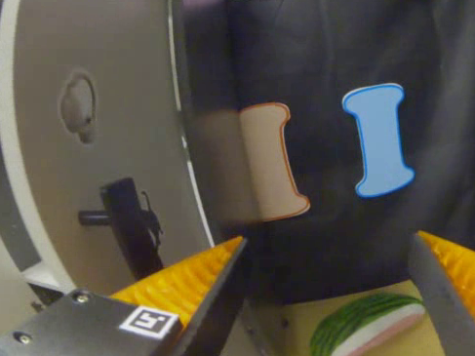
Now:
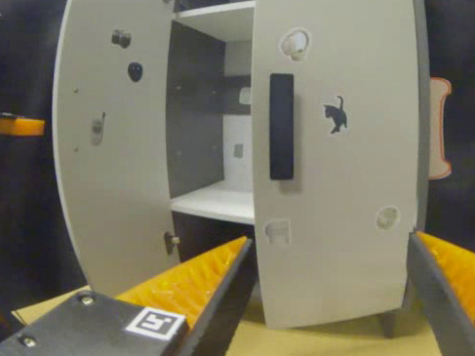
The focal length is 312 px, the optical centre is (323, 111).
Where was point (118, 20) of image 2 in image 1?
out of view
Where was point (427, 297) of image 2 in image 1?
on the gripper
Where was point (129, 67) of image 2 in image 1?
out of view
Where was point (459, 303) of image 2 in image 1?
on the gripper
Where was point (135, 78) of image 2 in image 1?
out of view
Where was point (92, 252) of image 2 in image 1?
out of view
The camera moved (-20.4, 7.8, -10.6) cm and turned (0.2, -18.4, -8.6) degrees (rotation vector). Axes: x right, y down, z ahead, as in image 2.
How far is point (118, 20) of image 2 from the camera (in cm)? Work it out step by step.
Match in image 1: out of view, so can't triangulate
Depth by eye ~ 42.4 cm
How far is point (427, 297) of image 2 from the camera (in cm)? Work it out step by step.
Match in image 1: it moves with the camera, so can't triangulate
Depth by eye ~ 10.8 cm
